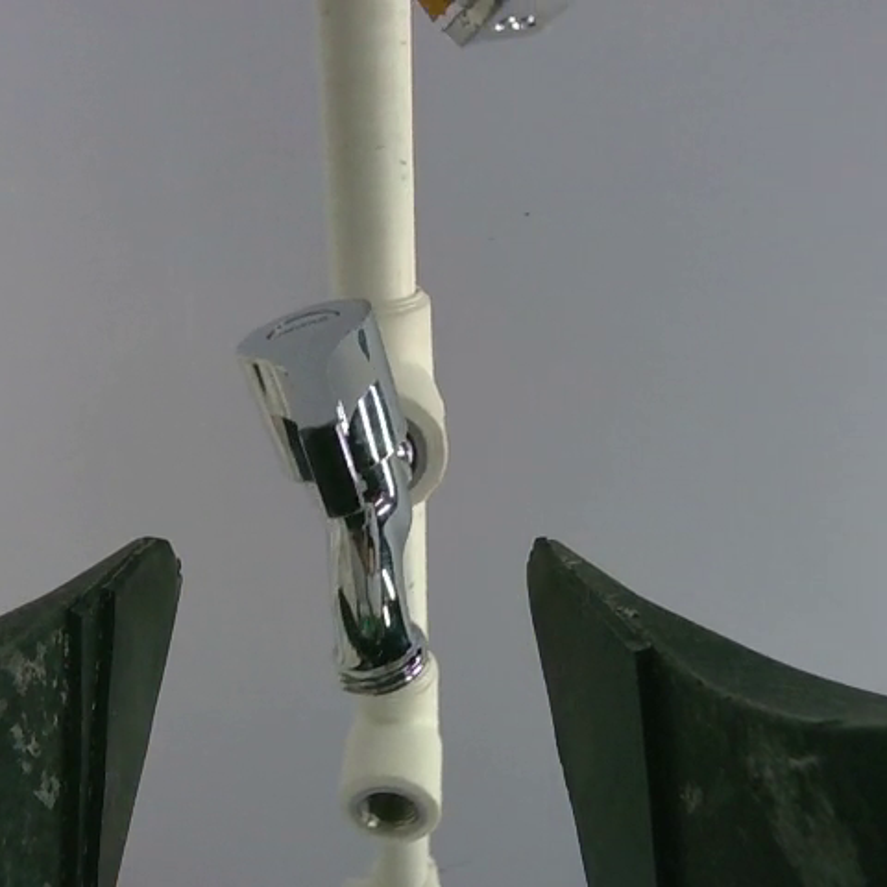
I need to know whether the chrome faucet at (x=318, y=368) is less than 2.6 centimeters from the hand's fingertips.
No
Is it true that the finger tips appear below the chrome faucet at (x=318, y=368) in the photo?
Yes
